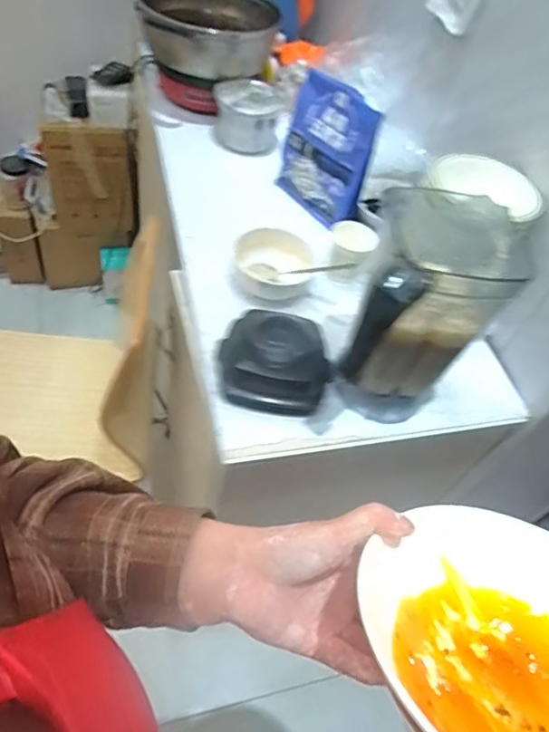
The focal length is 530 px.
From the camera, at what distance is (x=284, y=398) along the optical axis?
0.696m

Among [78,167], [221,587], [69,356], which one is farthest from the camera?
[78,167]

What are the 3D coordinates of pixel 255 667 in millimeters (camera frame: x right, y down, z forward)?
(-44, 711, 1257)

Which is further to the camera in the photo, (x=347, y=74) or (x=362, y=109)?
(x=347, y=74)

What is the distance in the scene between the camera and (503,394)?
80.0 cm

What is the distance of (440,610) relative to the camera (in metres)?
0.340

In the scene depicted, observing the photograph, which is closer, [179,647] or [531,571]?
[531,571]

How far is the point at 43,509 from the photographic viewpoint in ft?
1.060

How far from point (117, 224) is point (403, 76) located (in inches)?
41.38

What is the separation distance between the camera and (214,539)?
1.056 ft

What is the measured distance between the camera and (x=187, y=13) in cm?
116.0

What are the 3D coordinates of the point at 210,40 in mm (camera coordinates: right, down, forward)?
(-124, -630, 1030)

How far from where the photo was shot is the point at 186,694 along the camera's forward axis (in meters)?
1.223

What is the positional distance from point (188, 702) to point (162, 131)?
4.185 feet

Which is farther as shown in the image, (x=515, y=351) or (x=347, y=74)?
(x=347, y=74)

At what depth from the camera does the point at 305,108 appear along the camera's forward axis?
92.3cm

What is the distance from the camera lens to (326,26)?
1.296 meters

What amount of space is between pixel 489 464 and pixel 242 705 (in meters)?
0.842

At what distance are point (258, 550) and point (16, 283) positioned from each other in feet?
6.283

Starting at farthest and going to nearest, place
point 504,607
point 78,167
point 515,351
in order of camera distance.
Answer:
point 78,167, point 515,351, point 504,607

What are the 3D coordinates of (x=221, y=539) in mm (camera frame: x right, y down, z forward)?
(-32, 105, 322)

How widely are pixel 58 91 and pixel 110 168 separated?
0.275 metres

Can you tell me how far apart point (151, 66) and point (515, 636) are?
4.394 feet
